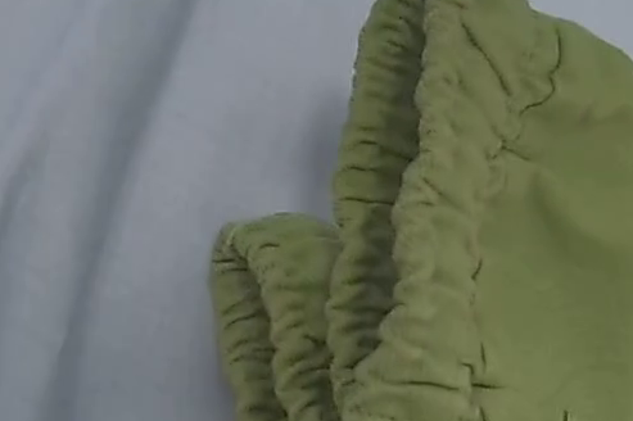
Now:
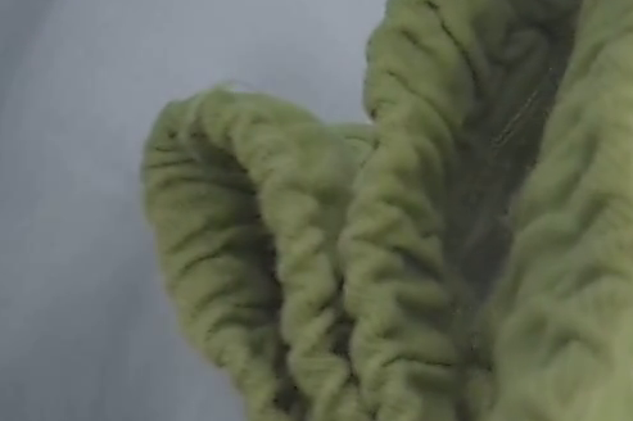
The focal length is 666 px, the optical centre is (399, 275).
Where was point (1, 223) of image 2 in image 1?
[155, 314]
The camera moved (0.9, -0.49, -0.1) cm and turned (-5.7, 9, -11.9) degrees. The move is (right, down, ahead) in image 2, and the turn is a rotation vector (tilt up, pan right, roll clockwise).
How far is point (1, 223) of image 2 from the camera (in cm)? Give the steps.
Match in image 1: (155, 314)
Lens distortion: too large to triangulate
Depth by eye ≈ 9.4 cm
